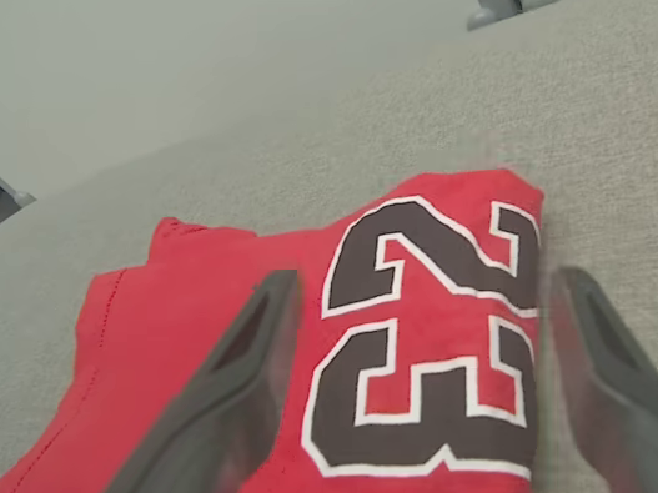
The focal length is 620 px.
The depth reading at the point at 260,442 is 89 mm.
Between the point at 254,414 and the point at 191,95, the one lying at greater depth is the point at 191,95.
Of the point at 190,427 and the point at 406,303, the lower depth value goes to the point at 190,427.
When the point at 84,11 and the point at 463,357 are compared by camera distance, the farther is the point at 84,11.
